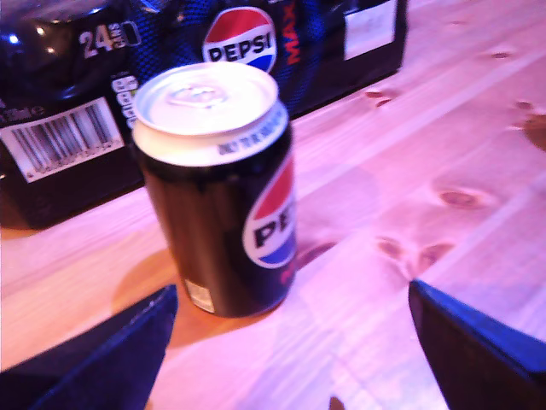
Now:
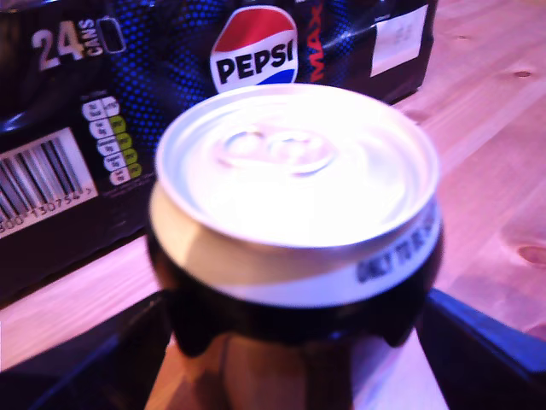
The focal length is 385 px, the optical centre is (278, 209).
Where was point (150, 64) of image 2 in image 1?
[158, 53]
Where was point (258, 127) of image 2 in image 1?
[190, 86]
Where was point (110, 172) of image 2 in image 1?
[132, 130]
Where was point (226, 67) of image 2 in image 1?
[216, 53]
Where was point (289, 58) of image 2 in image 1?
[268, 46]
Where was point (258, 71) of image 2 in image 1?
[242, 56]
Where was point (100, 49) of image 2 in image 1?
[123, 43]
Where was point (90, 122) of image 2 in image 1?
[117, 93]
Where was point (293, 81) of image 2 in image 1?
[273, 64]
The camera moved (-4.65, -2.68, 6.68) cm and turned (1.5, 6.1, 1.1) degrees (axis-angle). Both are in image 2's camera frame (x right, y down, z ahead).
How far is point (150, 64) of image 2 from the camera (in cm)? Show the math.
Match in image 1: (158, 53)
Lens distortion: small
Without the rotation = (158, 53) rotated by (-1.5, -6.1, -1.1) degrees = (110, 61)
Shift in x = 110 - 150 = -40 px
Pixels from centre = 110 - 278 = -168 px
Depth = (focal length * move right - pixels from centre * move ahead) / shift = (385 * (-4.65) - (-168) * 6.68) / (-40) = (-1790.25 - (-1122.24)) / (-40) = -668.01 / (-40) = 16.7 cm
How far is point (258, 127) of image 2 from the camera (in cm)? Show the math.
Match in image 1: (190, 86)
Lens distortion: small
Without the rotation = (190, 86) rotated by (-1.5, -6.1, -1.1) degrees = (144, 96)
Shift in x = 144 - 258 = -114 px
Pixels from centre = 144 - 278 = -134 px
Depth = (focal length * move right - pixels from centre * move ahead) / shift = (385 * (-4.65) - (-134) * 6.68) / (-114) = (-1790.25 - (-895.12)) / (-114) = -895.13 / (-114) = 7.9 cm
